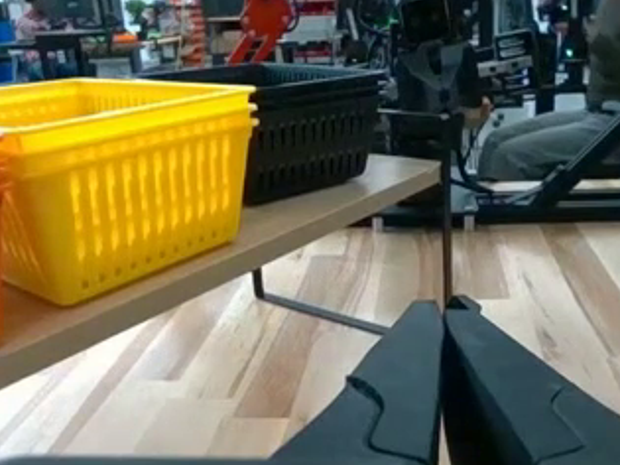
[INFO] camera depth of the spot at (428, 357): 7.9 cm
[INFO] camera depth of the spot at (166, 239): 27.5 cm
[INFO] camera depth of the spot at (172, 328): 56.2 cm
[INFO] camera depth of the spot at (239, 247): 30.4 cm
[INFO] camera depth of the spot at (182, 182): 27.1 cm
